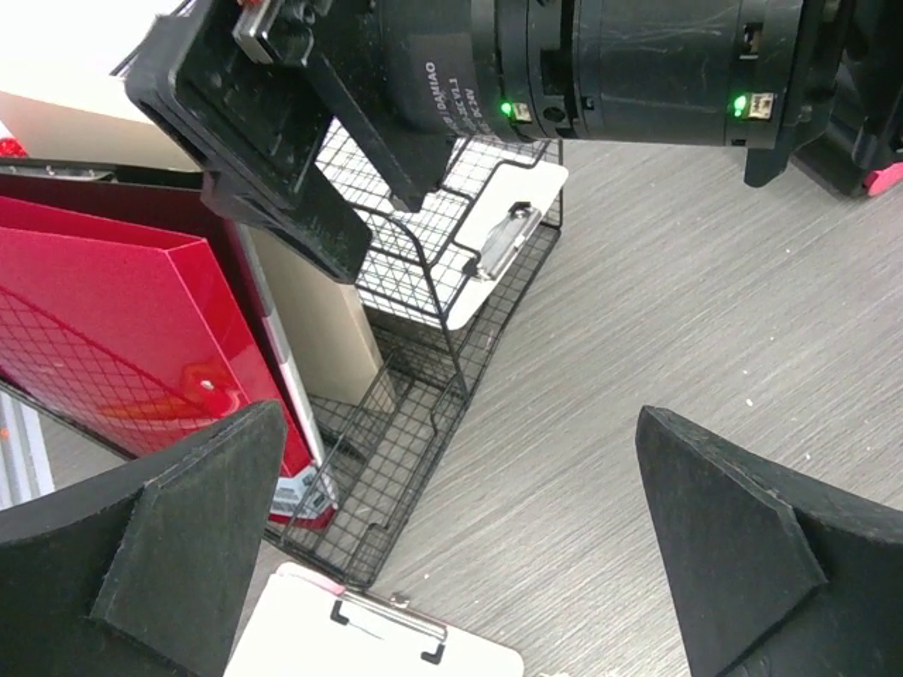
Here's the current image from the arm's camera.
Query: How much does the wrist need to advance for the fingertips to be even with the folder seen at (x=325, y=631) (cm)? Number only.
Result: 5.1
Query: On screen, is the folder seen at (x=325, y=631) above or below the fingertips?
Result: below
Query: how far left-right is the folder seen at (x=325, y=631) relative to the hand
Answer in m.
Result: left: 0.110
